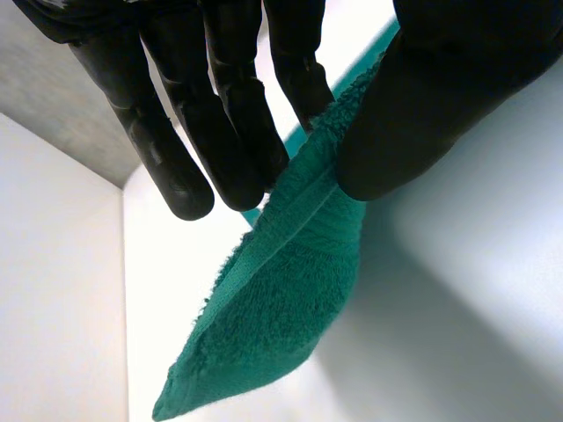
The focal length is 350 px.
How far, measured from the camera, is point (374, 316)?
0.260 metres

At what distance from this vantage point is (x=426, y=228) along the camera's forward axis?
26.7 centimetres

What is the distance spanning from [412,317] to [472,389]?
55 millimetres

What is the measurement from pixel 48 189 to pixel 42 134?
0.178 metres

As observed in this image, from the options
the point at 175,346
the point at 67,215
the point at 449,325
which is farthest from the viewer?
the point at 67,215

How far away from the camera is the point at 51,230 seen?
50.5 centimetres

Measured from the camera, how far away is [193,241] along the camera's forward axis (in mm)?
463

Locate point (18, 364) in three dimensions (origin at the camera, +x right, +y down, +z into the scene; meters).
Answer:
(-0.262, 0.150, 0.341)

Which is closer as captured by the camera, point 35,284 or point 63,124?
point 35,284

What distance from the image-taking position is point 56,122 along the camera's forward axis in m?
0.677

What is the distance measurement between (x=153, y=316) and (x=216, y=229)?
136 millimetres

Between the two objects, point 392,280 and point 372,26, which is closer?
point 392,280

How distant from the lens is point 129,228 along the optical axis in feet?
2.050

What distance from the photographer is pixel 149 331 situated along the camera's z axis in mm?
422

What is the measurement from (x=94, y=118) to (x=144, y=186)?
177 mm

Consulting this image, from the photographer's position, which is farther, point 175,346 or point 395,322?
point 175,346

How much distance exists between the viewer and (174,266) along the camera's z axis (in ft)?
1.511

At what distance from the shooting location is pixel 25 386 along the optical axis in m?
0.331

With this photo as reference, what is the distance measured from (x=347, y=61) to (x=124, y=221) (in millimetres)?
487

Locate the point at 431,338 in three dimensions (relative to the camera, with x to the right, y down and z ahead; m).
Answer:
(0.101, 0.084, 0.232)

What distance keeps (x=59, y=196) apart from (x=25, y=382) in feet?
1.106

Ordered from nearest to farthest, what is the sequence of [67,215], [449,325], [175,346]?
[449,325]
[175,346]
[67,215]

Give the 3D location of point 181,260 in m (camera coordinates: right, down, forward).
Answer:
(-0.133, 0.062, 0.457)
